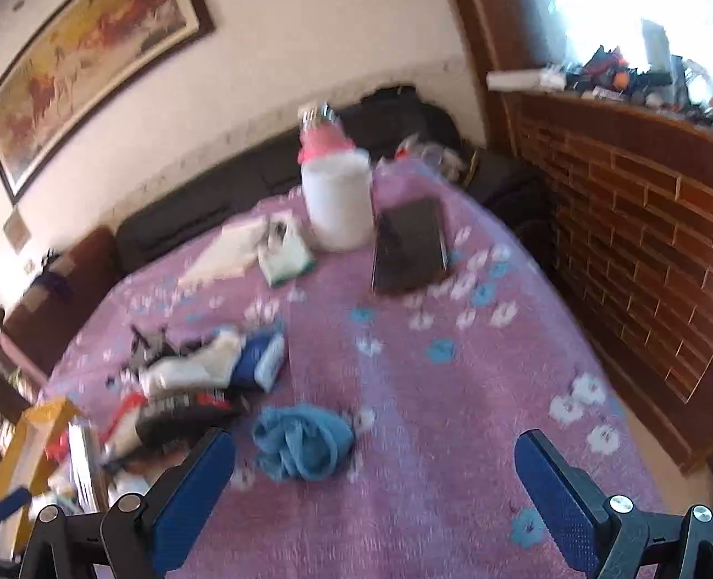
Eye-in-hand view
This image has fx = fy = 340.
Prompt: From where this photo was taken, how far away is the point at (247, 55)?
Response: Roughly 1.370 m from the viewpoint.

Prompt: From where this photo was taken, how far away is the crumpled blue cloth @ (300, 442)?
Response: Roughly 0.180 m from the viewpoint.

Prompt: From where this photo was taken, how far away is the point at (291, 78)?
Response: Roughly 1.468 m from the viewpoint.

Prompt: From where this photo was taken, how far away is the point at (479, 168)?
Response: Roughly 1.144 m from the viewpoint.

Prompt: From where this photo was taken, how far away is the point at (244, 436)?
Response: Roughly 0.242 m from the viewpoint.

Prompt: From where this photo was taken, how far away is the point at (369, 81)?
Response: Roughly 1.500 m from the viewpoint.

